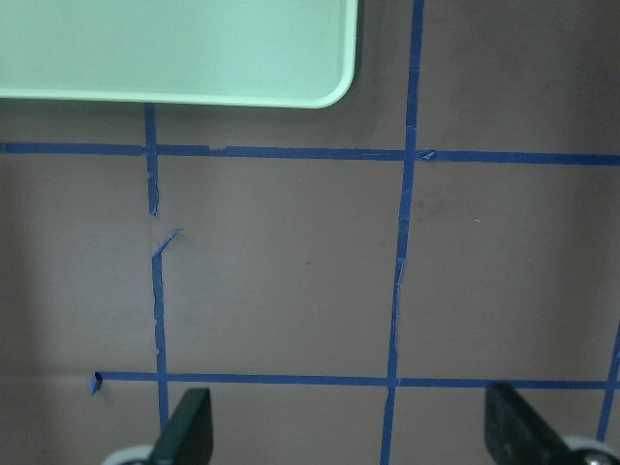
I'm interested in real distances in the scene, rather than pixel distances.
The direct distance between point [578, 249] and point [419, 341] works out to 18 centimeters.
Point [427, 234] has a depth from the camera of 45 centimeters.
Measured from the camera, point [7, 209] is 44 centimeters away.
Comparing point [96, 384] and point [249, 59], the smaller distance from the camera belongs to point [249, 59].
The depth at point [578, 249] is 45 centimeters.
